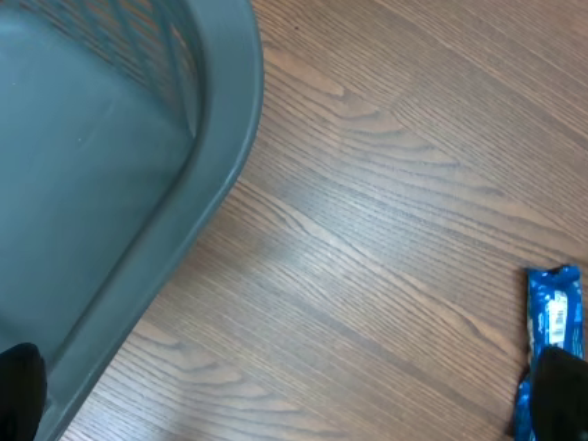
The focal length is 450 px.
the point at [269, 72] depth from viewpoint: 423 millimetres
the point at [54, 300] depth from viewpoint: 403 millimetres
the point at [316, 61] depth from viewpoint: 426 millimetres
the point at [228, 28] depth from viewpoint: 140 millimetres
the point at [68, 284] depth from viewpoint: 403 millimetres
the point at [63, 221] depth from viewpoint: 401 millimetres
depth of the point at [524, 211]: 449 millimetres
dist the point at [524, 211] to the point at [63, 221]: 440 millimetres
